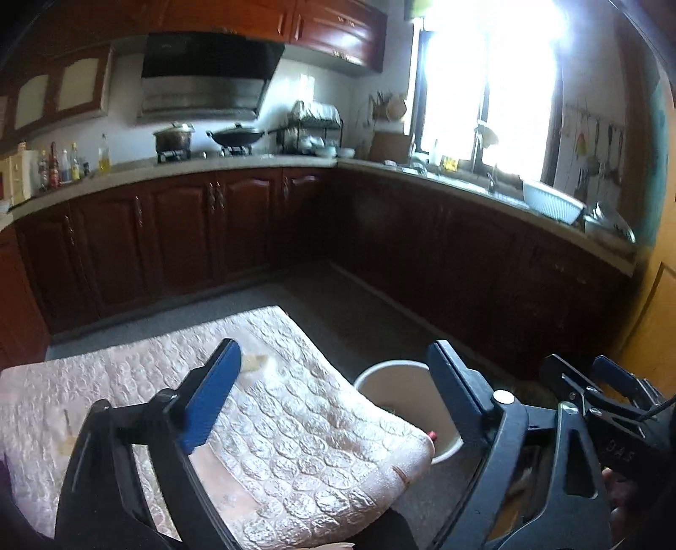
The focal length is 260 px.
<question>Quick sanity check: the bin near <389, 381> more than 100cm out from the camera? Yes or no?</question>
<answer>No.</answer>
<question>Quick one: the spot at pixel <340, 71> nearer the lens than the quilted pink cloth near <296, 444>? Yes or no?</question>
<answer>No.</answer>
